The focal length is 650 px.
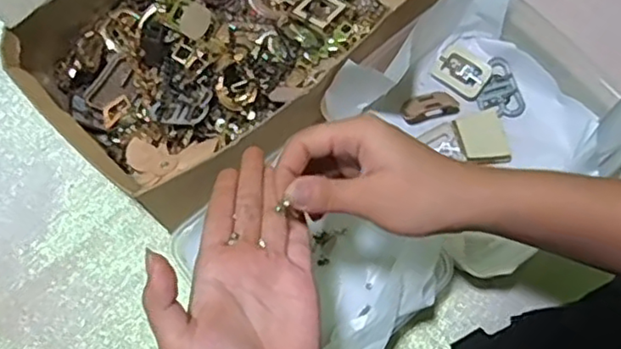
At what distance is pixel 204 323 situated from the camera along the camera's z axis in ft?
1.080

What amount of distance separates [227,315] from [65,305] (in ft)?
0.865

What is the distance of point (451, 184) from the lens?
348mm

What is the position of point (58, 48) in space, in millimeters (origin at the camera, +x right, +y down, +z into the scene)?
(-225, -113, 582)

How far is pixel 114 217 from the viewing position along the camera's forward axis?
0.570 m

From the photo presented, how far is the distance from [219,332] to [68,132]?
232 millimetres

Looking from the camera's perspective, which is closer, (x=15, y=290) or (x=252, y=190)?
(x=252, y=190)

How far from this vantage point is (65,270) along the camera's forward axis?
0.555 metres

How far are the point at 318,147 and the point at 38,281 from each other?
1.059ft

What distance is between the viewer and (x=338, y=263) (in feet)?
1.786

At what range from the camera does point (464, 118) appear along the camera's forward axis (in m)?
0.577

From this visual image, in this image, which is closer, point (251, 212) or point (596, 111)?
point (251, 212)

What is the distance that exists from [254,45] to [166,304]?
0.299 m

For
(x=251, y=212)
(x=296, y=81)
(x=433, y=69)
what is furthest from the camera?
(x=433, y=69)

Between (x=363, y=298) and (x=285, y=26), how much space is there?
24.3 centimetres

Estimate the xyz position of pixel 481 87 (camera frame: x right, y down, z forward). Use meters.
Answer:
(0.153, -0.078, 0.583)

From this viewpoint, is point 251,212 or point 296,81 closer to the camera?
point 251,212

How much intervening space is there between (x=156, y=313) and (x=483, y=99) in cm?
38.4

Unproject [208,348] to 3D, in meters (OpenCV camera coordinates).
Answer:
(-0.050, 0.086, 0.320)

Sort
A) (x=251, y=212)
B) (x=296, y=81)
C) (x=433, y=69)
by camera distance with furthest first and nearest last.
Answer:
(x=433, y=69) > (x=296, y=81) > (x=251, y=212)

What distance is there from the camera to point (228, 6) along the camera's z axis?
0.588 metres

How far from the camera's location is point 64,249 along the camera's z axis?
562 mm

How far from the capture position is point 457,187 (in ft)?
1.141
